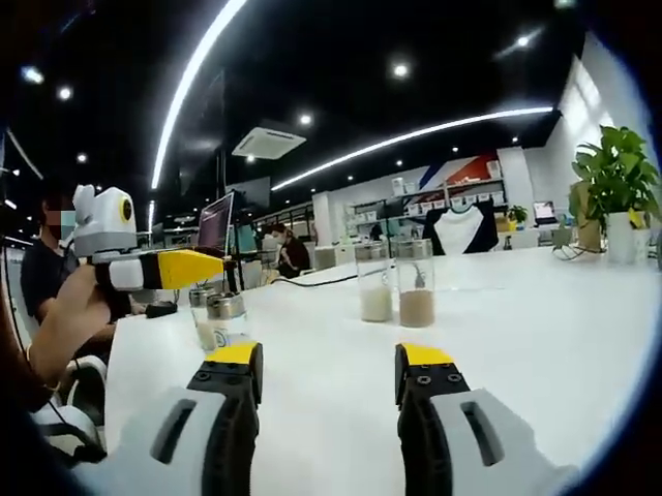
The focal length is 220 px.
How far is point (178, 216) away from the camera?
473.8 cm

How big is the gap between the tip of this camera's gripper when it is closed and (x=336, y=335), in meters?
0.188

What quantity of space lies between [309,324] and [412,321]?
168mm

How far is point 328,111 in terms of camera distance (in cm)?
283.2

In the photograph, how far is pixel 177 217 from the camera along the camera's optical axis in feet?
15.514

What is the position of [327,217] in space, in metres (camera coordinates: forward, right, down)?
(5.942, -0.025, -0.829)

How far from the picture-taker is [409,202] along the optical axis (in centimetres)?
512.0

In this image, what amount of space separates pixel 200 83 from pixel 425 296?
2.794m

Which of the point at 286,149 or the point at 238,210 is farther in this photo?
the point at 286,149

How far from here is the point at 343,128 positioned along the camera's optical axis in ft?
11.286

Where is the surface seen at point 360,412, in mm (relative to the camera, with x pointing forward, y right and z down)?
(136, 26, 131)

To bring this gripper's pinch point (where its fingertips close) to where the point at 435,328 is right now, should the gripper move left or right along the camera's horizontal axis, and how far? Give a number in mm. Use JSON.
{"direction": "right", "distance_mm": 138}

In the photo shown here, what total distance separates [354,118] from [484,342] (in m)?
3.711

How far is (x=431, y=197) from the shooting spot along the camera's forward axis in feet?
15.446

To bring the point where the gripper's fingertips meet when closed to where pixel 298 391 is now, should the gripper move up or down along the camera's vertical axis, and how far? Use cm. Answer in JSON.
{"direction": "down", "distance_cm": 8.1}

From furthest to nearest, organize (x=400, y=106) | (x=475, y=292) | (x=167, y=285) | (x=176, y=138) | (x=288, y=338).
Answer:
(x=400, y=106), (x=176, y=138), (x=475, y=292), (x=288, y=338), (x=167, y=285)

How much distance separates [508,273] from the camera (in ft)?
1.381

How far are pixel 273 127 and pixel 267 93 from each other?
617 mm

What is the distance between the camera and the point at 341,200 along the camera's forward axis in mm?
6073

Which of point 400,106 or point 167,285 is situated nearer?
point 167,285

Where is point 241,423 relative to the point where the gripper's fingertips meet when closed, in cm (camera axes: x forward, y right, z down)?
(-8.1, -3.8, -0.1)

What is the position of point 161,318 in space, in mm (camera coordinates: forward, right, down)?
(398, -406, 174)

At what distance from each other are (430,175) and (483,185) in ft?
4.723

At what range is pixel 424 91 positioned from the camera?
2397 millimetres

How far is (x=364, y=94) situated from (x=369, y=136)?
1384 millimetres

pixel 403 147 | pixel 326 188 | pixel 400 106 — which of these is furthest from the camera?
pixel 326 188

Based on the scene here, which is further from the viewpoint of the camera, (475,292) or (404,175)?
(404,175)
